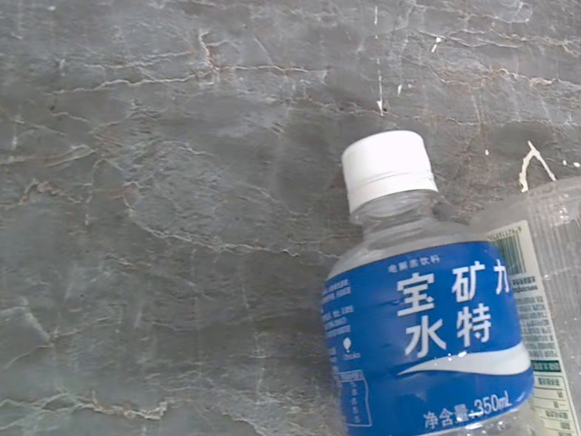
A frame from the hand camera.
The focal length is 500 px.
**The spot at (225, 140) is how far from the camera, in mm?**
approx. 205 millimetres

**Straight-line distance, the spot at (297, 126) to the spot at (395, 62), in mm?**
approx. 55 millimetres

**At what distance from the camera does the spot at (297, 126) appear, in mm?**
approx. 210 millimetres

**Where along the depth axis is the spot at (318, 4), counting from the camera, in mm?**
approx. 224 millimetres

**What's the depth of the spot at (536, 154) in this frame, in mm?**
approx. 221 millimetres

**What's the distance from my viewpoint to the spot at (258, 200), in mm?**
approx. 201 millimetres

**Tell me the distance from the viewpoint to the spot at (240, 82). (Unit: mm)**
approx. 211 millimetres

